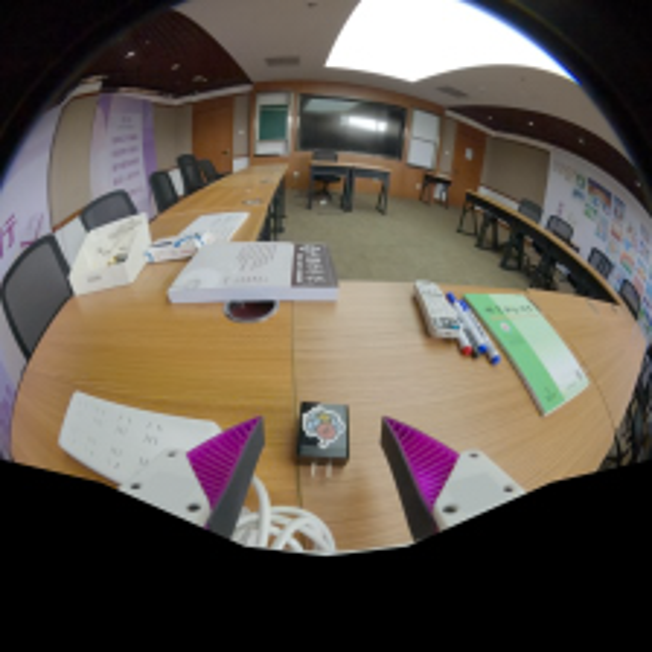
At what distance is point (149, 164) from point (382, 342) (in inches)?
188.55

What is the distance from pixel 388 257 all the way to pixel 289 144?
12.294 ft

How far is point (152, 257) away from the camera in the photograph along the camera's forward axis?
484 mm

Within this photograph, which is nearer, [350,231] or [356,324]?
[356,324]

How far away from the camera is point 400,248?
2.546 m

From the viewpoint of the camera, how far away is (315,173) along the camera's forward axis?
311.8 cm

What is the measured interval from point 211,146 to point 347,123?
288.5 centimetres

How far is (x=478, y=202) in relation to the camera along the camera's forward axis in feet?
9.351

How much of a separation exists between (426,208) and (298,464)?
5484 millimetres

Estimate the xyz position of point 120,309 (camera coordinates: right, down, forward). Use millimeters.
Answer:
(-378, -28, 352)

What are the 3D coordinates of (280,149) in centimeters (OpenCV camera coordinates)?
(-92.5, -355.5, 421.9)

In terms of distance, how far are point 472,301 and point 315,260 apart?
306mm

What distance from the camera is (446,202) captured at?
4.920m

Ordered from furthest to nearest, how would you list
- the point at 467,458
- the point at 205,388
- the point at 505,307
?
the point at 505,307 → the point at 205,388 → the point at 467,458

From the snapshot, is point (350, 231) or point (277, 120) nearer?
point (350, 231)

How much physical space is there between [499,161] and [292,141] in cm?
505.4

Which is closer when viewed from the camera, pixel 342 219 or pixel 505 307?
pixel 505 307

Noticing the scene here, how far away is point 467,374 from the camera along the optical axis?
0.975 feet

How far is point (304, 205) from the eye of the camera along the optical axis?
3.708m

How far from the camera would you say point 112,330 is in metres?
0.310

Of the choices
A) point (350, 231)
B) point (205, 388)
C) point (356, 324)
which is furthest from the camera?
point (350, 231)

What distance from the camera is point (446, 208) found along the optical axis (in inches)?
196.91

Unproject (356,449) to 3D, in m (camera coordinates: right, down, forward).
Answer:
(0.028, 0.118, 0.219)
